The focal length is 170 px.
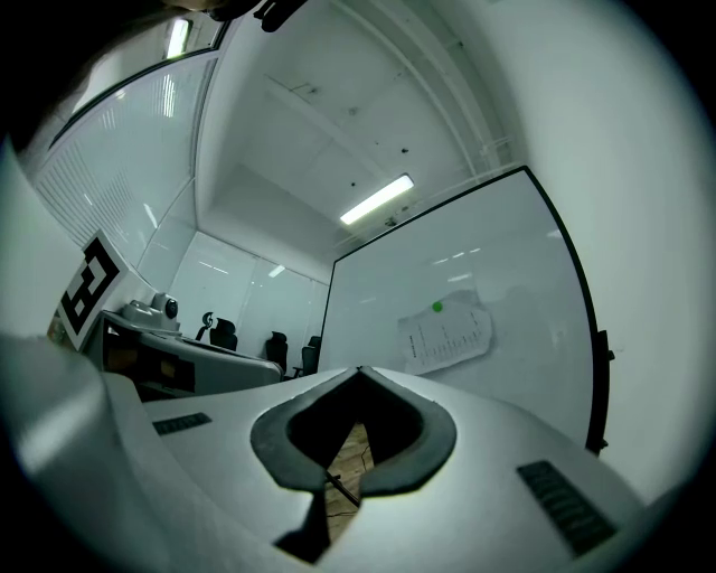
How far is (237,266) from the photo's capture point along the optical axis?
2.500 m

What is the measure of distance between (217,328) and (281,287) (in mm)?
1391

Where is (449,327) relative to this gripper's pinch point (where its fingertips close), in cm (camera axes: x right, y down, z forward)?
(28.0, 7.6, 36.6)

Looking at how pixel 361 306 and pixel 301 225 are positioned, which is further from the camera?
pixel 301 225

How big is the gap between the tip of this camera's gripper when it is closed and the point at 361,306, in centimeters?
73.2

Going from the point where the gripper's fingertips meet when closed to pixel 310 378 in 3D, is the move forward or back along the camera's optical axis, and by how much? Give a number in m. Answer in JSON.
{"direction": "back", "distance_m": 0.020}

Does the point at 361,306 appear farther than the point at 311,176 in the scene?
No

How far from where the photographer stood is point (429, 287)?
58.0cm

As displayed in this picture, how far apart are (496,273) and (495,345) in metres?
0.202

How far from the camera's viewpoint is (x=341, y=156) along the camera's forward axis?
86.68 inches

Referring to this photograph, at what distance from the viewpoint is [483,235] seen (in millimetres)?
469

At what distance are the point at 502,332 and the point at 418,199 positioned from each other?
273.1 cm

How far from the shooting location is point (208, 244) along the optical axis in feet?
7.229

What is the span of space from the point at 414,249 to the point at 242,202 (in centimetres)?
326.0

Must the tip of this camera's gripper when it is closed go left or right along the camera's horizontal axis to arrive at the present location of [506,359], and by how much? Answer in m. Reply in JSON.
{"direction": "right", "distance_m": 0.370}

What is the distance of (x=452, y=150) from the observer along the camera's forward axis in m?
1.804

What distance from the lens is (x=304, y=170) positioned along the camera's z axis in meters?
2.480

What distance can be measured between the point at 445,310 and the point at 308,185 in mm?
3218

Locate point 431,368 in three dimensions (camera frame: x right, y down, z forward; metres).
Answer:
(0.218, 0.255, 0.462)

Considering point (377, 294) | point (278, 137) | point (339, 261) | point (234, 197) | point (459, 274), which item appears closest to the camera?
point (459, 274)

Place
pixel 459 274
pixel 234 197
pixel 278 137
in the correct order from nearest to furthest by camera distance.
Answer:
pixel 459 274 < pixel 278 137 < pixel 234 197

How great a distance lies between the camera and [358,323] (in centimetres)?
81.2

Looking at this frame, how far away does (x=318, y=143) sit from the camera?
2.020 m

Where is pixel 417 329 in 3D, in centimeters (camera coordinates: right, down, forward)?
(20.0, 15.3, 55.4)

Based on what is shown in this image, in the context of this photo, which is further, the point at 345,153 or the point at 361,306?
the point at 345,153

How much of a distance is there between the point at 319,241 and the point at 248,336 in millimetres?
2309

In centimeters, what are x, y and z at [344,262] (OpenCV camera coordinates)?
(-10.6, -15.3, 113.3)
